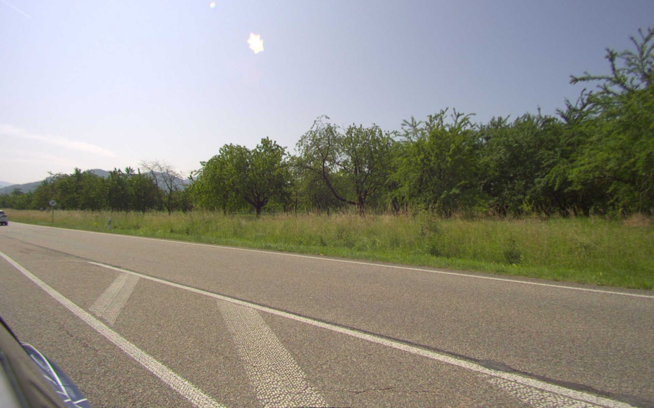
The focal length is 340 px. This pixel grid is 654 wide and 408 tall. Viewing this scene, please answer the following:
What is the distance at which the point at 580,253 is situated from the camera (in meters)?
8.61

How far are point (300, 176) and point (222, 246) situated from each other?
19.4 meters

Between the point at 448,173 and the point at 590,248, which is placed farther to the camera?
the point at 448,173

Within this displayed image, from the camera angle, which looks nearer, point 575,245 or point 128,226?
point 575,245

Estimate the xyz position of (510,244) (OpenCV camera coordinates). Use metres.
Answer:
(5.23, 1.13, 9.43)

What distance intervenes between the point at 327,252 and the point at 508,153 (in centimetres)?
1703

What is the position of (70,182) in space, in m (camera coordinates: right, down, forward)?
(-47.97, -3.77, 64.86)

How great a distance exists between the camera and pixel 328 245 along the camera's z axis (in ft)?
43.0

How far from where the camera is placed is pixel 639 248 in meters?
8.29

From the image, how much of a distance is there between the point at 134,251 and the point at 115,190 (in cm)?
5512

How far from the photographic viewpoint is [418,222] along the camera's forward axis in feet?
40.4

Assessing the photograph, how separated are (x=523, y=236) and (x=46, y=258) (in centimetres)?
1440

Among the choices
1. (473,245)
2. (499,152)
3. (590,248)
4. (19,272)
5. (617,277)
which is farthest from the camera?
(499,152)

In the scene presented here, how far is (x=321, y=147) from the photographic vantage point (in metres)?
27.7

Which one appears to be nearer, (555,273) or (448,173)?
(555,273)

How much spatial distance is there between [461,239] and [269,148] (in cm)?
2287

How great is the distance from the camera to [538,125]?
2181 cm

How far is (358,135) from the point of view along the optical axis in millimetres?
27186

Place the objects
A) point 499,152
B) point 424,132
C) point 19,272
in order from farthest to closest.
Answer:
point 499,152, point 424,132, point 19,272

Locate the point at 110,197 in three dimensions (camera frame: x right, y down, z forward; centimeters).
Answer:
(-3620, -90, 5809)

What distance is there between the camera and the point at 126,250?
12397mm

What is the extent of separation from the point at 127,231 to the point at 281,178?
13275mm

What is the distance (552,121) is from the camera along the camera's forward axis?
2085cm
